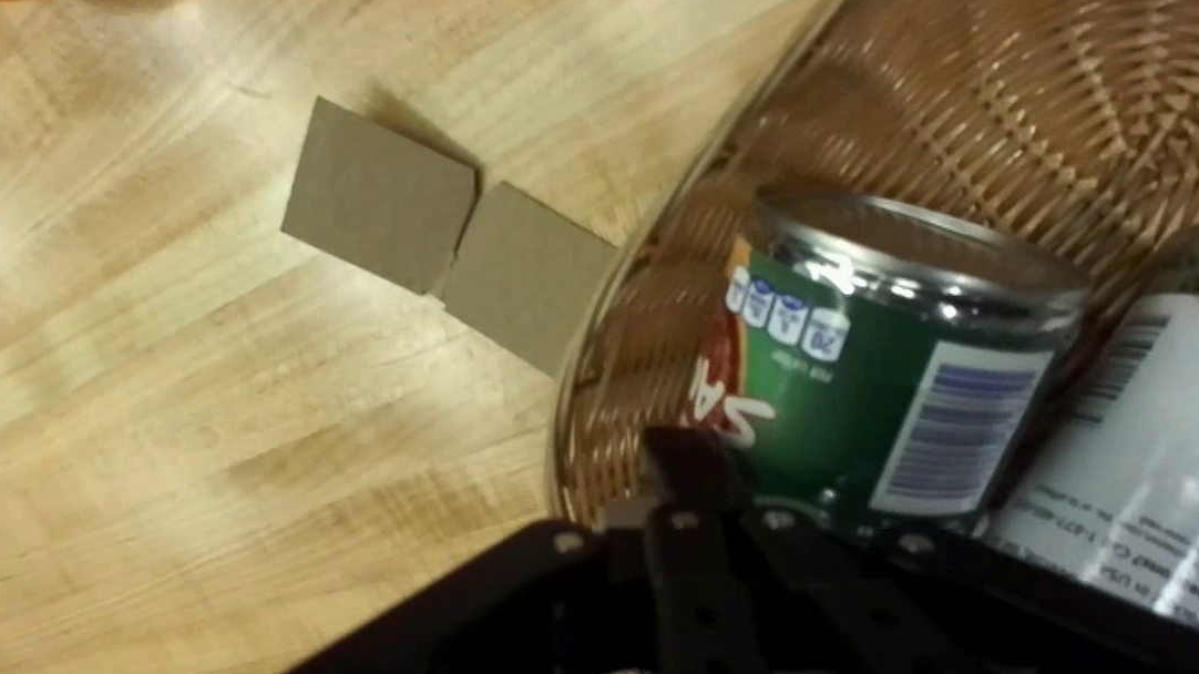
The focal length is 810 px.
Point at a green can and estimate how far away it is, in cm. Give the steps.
Position in the image: (827, 384)
Edges: (726, 312), (1026, 422)
Apparent span = √((1026 - 726)² + (422 - 312)²) = 320 px
Real span ≈ 6.0 cm
Depth = focal length · real span / apparent span = 810 · 6.0 / 320 = 15.2 cm
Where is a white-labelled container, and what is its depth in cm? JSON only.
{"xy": [1126, 471], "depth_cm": 14.3}
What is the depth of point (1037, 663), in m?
0.103
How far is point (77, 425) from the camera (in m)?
0.324
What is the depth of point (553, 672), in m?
0.121
